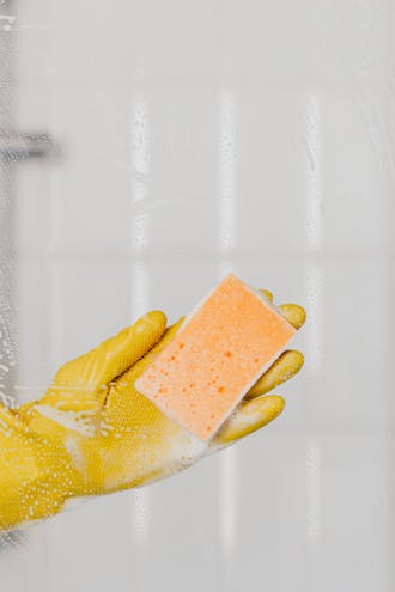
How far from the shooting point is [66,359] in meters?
0.88

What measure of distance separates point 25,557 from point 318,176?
0.35m

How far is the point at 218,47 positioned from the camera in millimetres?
894

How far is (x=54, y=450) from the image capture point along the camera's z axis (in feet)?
2.88

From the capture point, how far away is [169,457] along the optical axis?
2.89ft

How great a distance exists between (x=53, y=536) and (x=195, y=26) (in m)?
0.39

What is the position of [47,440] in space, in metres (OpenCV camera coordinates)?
(-0.11, 0.10, 0.88)

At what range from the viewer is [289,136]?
889 mm

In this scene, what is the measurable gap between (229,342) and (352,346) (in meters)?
0.09

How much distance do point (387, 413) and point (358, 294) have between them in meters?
0.09

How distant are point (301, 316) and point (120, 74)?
22cm

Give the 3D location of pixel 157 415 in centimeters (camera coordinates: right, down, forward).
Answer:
(-3, 9, 88)

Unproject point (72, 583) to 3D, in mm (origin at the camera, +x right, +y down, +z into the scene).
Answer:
(-91, 209, 884)

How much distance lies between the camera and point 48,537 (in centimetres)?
88

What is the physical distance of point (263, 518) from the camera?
89 cm

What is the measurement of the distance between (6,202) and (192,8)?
20cm

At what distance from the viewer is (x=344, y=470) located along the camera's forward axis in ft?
2.92

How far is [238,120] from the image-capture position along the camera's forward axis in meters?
0.89
